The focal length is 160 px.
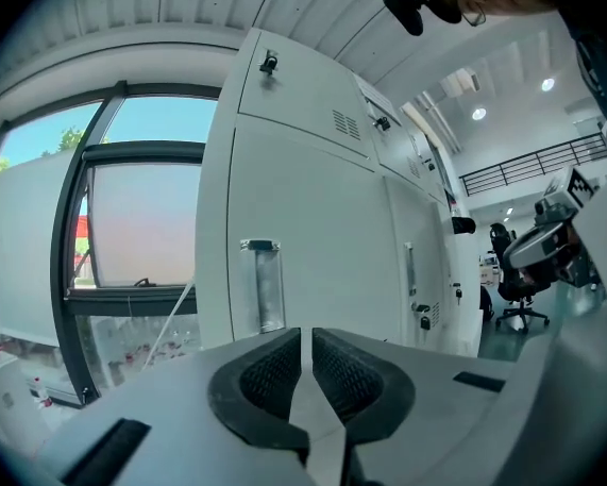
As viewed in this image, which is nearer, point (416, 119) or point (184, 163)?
point (184, 163)

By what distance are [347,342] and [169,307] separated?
88.8 cm

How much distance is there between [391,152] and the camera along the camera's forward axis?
36.7 centimetres

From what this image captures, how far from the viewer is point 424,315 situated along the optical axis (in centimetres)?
27.7

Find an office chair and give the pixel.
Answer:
(520,289)

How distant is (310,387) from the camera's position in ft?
0.531

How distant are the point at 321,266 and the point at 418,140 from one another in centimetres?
77.9

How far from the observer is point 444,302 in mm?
407

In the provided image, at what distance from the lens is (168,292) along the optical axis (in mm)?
645

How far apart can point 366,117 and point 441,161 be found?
6.279m

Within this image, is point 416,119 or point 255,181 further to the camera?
point 416,119

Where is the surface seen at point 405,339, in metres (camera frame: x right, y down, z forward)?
(0.211, 0.199, 0.263)

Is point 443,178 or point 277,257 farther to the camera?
point 443,178

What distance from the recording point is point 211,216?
0.148 meters

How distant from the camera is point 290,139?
0.212m

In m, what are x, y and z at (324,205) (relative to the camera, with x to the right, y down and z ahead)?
(0.029, -0.052, 0.219)

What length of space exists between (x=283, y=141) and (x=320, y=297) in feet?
0.708

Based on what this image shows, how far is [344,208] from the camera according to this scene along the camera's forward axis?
23.7 cm
